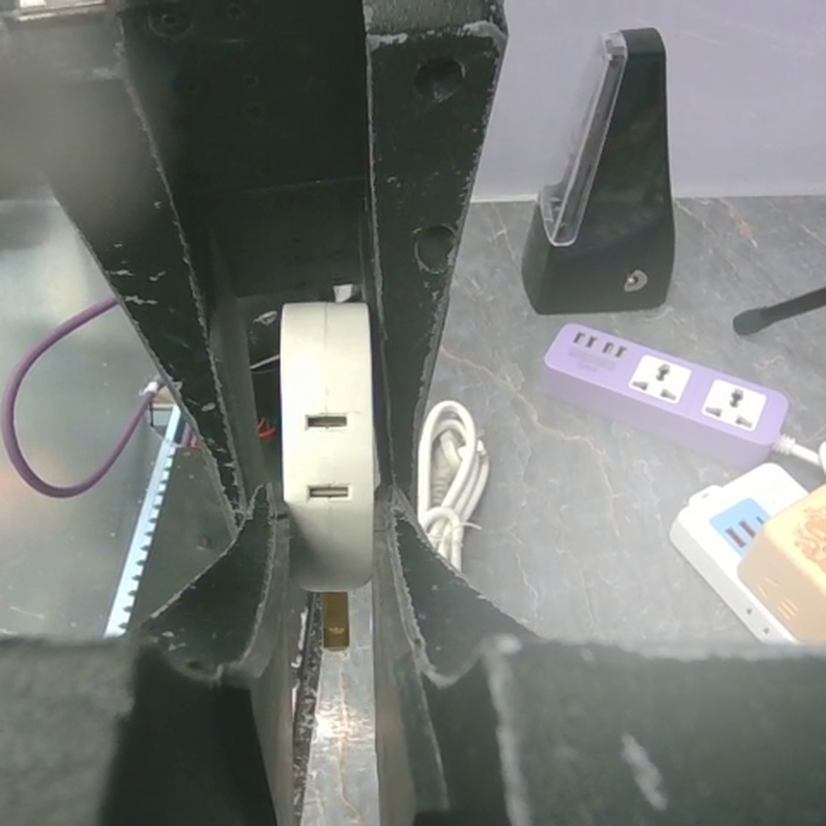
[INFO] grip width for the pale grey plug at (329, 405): 0.016 m
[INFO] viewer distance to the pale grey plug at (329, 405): 0.135 m
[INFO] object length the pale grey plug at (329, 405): 0.054 m
